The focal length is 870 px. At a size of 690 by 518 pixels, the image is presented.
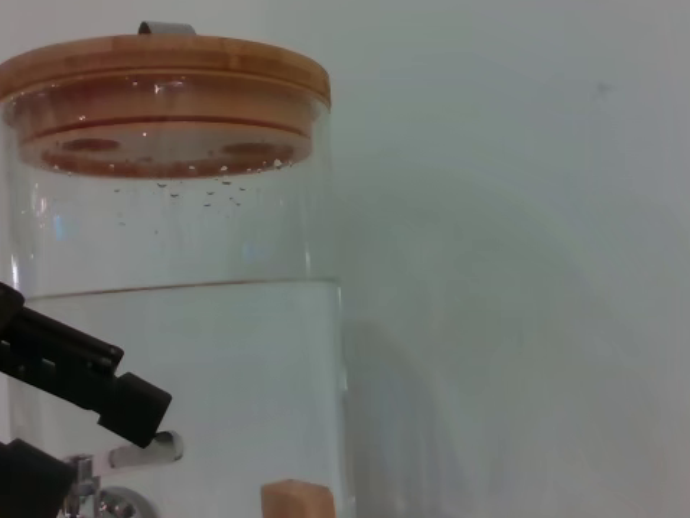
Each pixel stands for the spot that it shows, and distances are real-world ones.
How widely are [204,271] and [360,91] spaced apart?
0.643 feet

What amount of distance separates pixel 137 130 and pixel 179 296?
69 mm

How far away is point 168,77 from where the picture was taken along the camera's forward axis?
0.355 metres

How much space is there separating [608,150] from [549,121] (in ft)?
0.116

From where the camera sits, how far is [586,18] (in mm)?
437

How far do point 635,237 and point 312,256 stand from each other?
159 mm

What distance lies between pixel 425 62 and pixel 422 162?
0.056 meters

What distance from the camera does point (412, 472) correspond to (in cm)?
49.5

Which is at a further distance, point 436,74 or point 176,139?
point 436,74

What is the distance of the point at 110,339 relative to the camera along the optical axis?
0.353 metres

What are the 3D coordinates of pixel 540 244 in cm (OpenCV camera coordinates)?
(10.1, -0.8, 44.9)

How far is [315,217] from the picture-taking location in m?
0.405

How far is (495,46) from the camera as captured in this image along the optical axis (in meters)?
0.465

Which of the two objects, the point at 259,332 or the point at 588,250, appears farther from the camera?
the point at 588,250

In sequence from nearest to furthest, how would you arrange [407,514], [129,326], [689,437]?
1. [129,326]
2. [689,437]
3. [407,514]

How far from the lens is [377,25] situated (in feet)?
1.667

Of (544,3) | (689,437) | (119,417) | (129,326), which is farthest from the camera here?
(544,3)

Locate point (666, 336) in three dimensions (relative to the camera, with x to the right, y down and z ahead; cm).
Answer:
(15.4, 3.7, 41.3)

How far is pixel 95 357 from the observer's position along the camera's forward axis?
0.305 meters

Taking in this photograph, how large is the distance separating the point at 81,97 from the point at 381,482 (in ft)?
0.903

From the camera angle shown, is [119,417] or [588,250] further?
[588,250]

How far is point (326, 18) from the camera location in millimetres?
529

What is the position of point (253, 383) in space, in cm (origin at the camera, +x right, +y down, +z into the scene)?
(-3.8, 5.1, 36.2)
